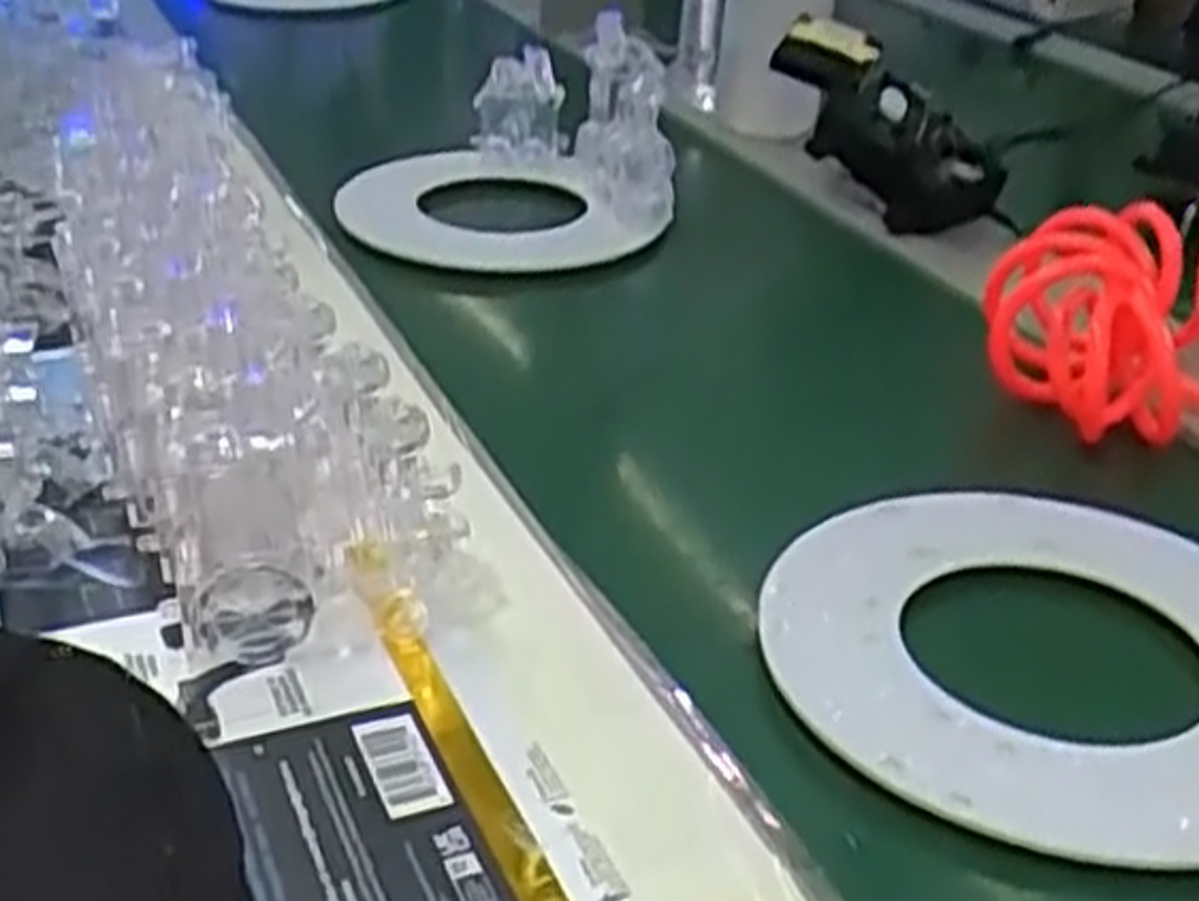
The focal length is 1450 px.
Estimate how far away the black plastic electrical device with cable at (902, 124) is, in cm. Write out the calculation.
Edge pixels: (785, 32), (976, 219)
Real span ≈ 16.1 cm
Apparent span = sqrt((976 - 785)^2 + (219 - 32)^2) = 267 px
Depth = focal length * real span / apparent span = 1450 * 16.1 / 267 = 87.4 cm
